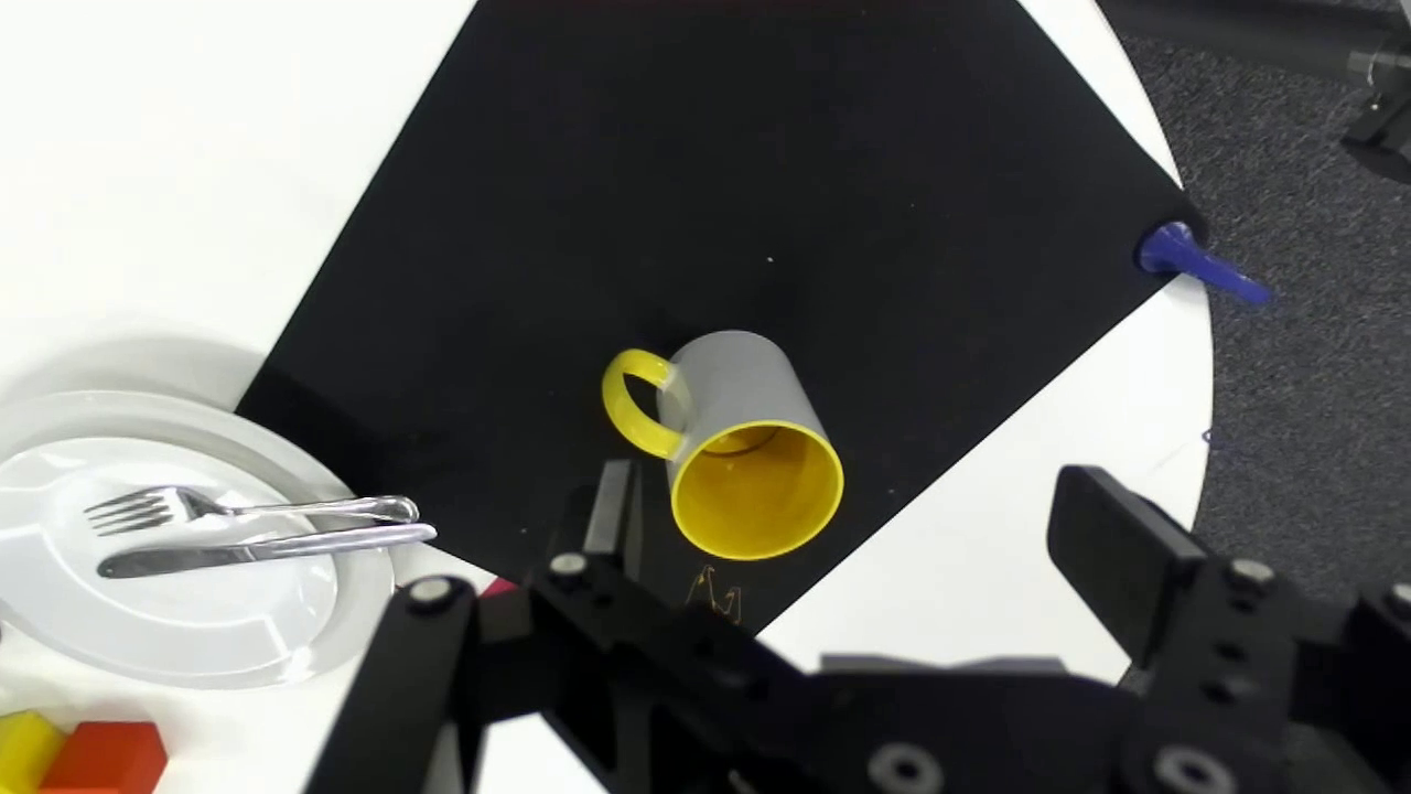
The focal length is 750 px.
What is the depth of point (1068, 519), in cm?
15.4
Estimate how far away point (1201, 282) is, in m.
0.43
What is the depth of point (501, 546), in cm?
48.3
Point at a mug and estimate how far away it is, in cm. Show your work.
Position in the image: (722, 470)
Opposite edges: (679, 351), (784, 552)
Apparent size = √((784 - 679)² + (552 - 351)²) = 227 px
Physical size ≈ 12.0 cm
Depth = focal length · physical size / apparent size = 750 · 12.0 / 227 = 39.6 cm
